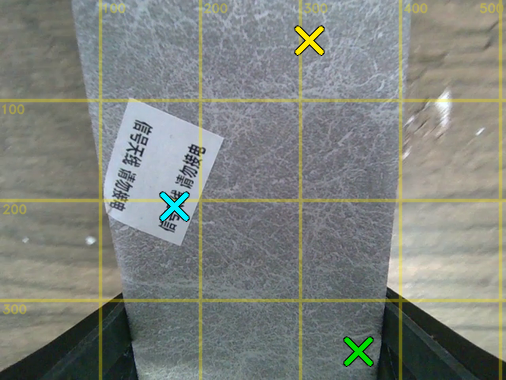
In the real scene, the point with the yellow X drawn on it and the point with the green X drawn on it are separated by 71 mm, point to point.
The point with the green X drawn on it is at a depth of 75 mm.
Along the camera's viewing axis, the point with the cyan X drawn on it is 66 mm out.
